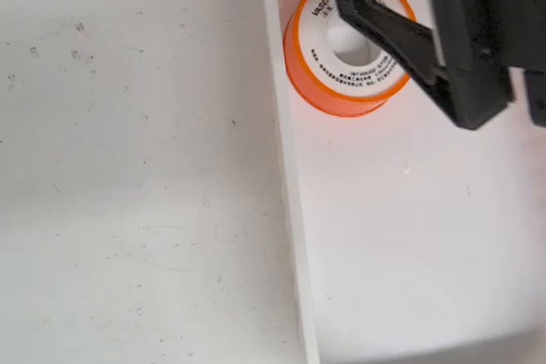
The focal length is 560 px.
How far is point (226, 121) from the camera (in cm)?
30.7
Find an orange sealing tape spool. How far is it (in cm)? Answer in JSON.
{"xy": [343, 72], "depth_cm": 29.2}
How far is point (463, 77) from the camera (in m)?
0.169
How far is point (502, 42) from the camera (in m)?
0.164
